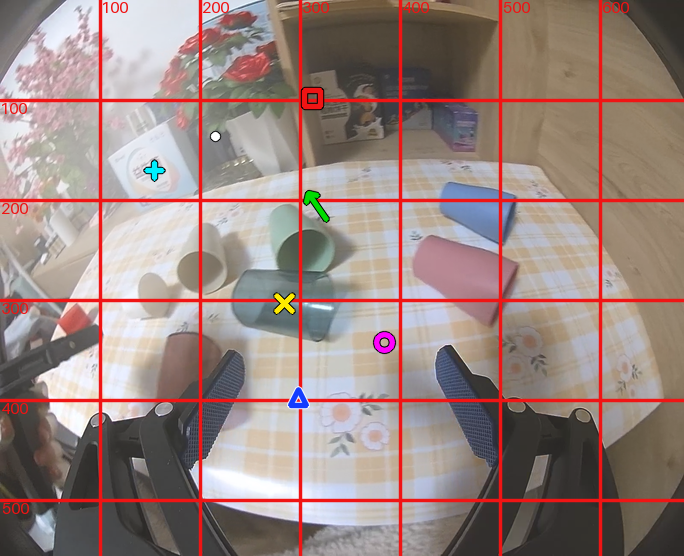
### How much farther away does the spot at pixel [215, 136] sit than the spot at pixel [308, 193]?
About 7.6 inches.

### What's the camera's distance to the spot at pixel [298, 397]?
About 9.4 inches.

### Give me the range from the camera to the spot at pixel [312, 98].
About 21.4 inches.

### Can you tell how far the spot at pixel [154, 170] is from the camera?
About 23.1 inches.

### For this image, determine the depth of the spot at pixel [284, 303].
About 9.5 inches.

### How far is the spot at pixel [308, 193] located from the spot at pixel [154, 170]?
About 20.6 inches.

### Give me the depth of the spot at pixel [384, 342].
About 10.4 inches.

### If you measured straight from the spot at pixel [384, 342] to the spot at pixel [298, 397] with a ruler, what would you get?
About 4.1 inches.

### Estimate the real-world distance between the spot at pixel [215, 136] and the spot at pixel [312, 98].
About 13.5 inches.

